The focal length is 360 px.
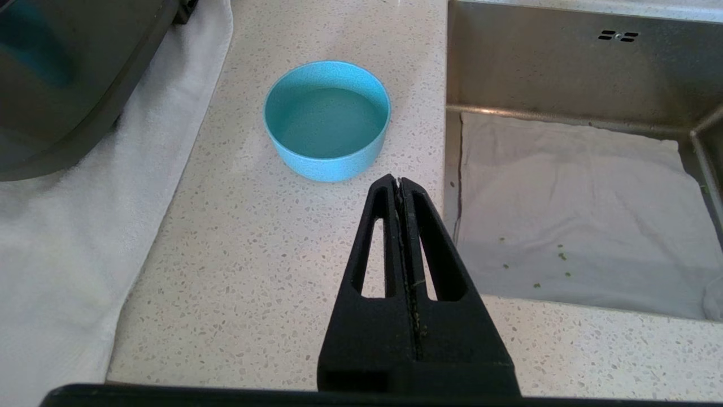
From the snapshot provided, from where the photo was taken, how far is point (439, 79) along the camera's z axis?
42.6 cm

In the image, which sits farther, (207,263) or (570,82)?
(570,82)

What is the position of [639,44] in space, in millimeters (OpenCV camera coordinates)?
(321, -187, 417)

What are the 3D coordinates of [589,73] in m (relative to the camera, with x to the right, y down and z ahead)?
(0.284, -0.165, 0.452)

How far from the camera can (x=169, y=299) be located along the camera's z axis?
30.7cm

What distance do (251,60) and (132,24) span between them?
0.423 feet

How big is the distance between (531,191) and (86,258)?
0.456 metres

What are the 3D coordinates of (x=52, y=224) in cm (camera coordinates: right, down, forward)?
(-27.4, 1.7, 31.8)

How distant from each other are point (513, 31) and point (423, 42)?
4.12 inches

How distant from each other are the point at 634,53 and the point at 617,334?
13.15 inches

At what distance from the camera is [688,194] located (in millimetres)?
439

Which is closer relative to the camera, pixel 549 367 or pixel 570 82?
pixel 549 367

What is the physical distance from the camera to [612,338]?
295 millimetres

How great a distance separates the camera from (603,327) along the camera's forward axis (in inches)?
11.75

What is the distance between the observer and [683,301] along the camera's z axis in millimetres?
382

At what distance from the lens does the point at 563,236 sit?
395mm

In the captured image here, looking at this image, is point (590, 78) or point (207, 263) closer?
point (207, 263)

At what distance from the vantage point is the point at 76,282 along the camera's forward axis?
309mm

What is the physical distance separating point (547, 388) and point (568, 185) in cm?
24.6

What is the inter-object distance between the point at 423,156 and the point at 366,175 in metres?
0.064

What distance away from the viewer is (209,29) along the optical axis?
1.383 ft
